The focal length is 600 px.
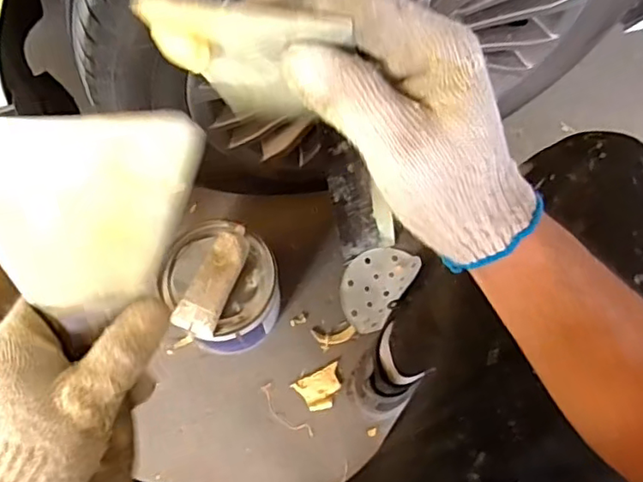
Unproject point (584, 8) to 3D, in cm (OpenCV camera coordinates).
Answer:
(31.0, -27.4, 70.3)

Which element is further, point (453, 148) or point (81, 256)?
point (81, 256)

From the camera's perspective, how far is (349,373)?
0.875 meters

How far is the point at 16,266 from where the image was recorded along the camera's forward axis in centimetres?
28.8

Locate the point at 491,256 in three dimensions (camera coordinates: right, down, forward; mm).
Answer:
(75, 7, 263)

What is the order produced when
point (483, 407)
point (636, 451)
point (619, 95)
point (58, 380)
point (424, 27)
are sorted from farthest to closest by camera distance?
point (619, 95) → point (483, 407) → point (636, 451) → point (58, 380) → point (424, 27)

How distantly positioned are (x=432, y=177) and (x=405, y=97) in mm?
34

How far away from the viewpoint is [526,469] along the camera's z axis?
1.444ft

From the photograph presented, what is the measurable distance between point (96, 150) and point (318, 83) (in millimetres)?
106

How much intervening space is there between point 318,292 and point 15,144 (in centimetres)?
67.3

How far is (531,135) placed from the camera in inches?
39.84

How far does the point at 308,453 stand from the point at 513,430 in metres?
0.470

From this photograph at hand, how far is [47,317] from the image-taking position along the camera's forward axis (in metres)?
0.299

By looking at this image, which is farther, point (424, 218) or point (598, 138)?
point (598, 138)

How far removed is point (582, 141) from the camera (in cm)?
48.6

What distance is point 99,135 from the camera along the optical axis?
0.863 ft

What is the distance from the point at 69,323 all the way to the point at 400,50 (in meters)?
0.209

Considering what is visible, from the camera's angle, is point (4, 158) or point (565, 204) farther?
point (565, 204)

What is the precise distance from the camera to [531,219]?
260 mm

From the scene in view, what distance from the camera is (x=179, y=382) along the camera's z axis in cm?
89.1

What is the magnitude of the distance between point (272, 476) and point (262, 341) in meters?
0.191

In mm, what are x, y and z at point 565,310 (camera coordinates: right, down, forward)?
(115, 33, 282)

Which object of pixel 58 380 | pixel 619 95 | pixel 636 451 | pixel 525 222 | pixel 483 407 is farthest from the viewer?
pixel 619 95
